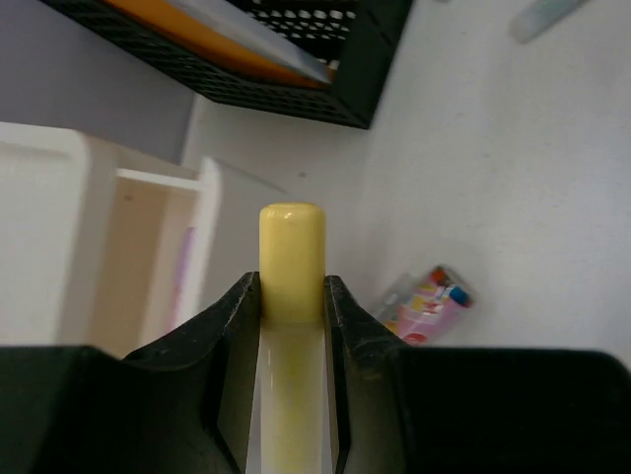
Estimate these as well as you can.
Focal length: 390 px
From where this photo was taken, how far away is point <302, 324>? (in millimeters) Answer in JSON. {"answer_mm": 138}
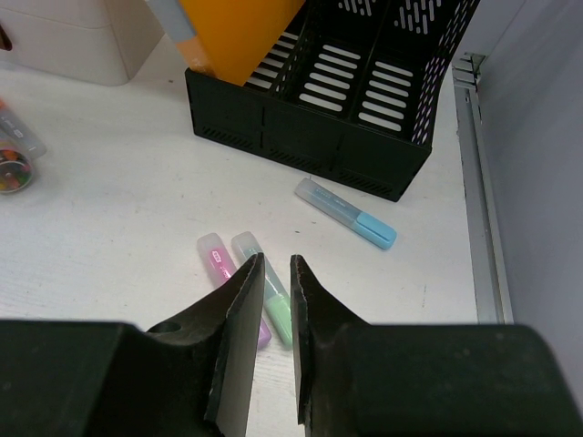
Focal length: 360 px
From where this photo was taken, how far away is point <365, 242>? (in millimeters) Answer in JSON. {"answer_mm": 378}
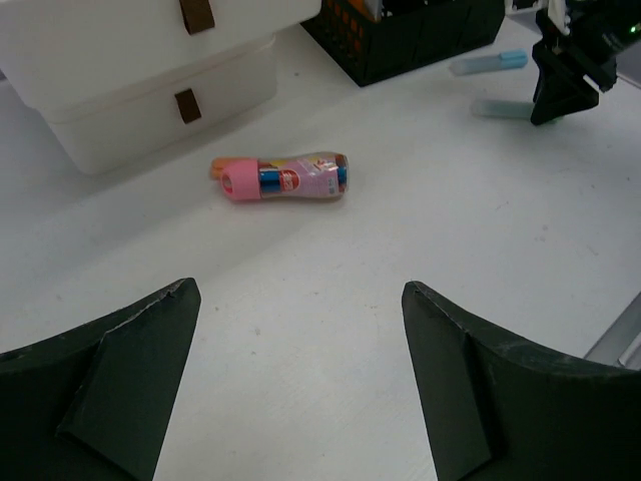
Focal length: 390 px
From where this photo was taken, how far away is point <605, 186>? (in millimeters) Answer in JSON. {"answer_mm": 468}
